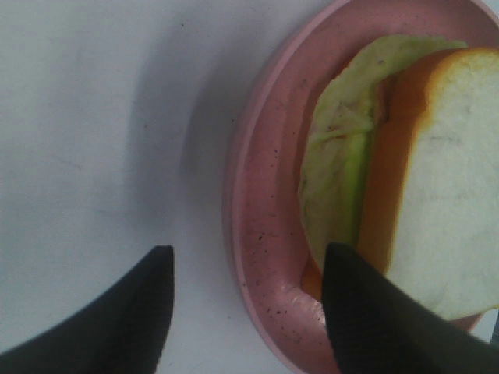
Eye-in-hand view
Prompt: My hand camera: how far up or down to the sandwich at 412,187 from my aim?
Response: 8 mm up

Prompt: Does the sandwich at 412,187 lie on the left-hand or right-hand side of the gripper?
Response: right

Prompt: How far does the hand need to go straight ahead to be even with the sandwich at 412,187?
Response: 46 mm

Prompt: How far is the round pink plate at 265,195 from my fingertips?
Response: 67 mm

